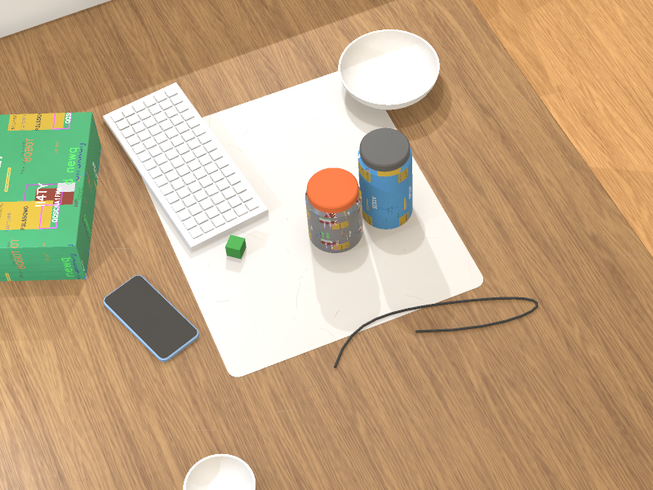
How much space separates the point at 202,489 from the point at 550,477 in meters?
0.459

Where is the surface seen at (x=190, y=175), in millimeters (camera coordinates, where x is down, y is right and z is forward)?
(-106, -206, 2342)

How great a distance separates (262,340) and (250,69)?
519 millimetres

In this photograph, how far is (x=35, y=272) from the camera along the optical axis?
7.365 ft

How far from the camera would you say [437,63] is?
2415mm

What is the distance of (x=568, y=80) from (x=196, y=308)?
1.451m

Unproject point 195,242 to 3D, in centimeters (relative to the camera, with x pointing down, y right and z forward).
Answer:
(-0.3, -19.2, 227.0)

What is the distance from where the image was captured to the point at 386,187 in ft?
7.207

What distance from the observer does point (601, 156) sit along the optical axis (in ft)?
10.721

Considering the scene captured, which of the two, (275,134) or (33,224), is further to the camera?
(275,134)

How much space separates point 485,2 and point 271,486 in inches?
70.48

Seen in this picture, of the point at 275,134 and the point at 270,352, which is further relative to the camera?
the point at 275,134

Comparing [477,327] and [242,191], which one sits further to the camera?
[242,191]

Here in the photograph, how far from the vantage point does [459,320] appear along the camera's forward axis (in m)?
2.186

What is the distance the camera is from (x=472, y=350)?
215.6 cm

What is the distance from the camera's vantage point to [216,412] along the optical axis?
2.118 m

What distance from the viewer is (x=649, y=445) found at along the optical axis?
6.745ft

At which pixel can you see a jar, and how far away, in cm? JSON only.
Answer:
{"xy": [385, 178], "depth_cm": 218.0}
